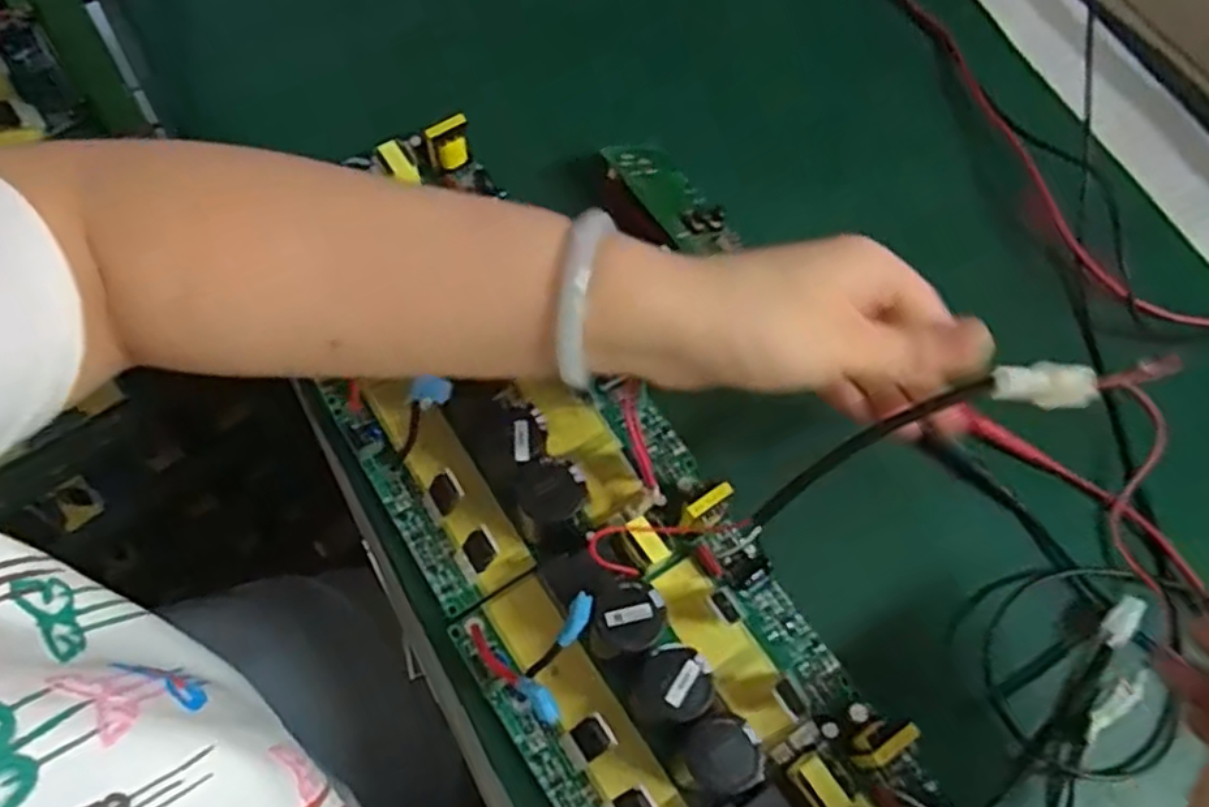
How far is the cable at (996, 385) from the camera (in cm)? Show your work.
Opposite edges: (756, 510), (1099, 383)
Actual span ~ 15.2 cm
Span in the image = sqrt((1099 - 756)**2 + (510 - 383)**2) = 366 px
Focal length ~ 840 px
Depth = focal length * actual span / span in the image = 840 * 15.2 / 366 = 34.9 cm
